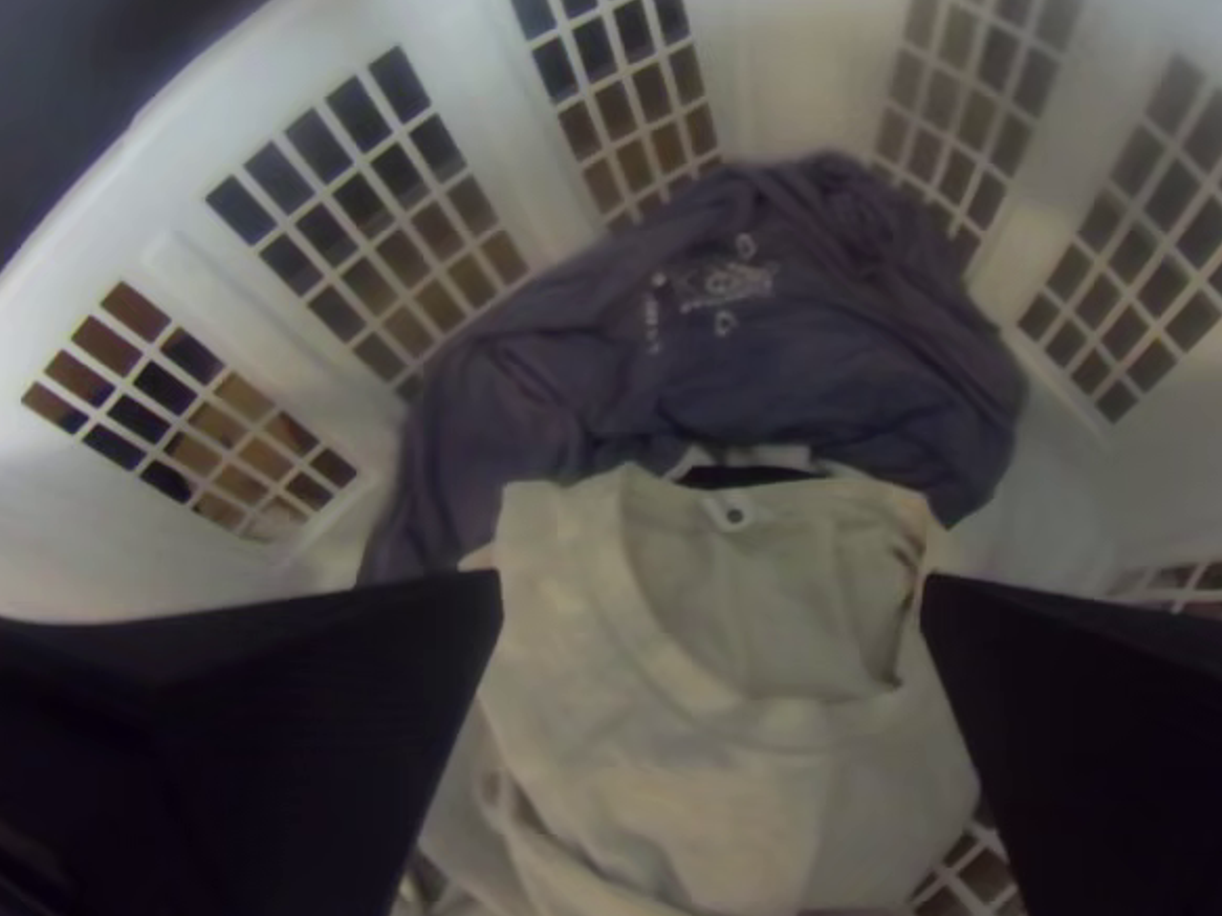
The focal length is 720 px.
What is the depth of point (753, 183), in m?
0.41
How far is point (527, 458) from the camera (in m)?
0.37
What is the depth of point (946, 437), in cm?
36.8
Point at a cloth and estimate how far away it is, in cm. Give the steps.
Location: (770, 321)
Opposite edges: (420, 387), (994, 329)
Apparent size = √((994 − 420)² + (387 − 329)²) = 577 px
Actual size ≈ 31.4 cm
Distance from the camera = focal length × actual size ÷ apparent size = 720 × 31.4 ÷ 577 = 39.2 cm
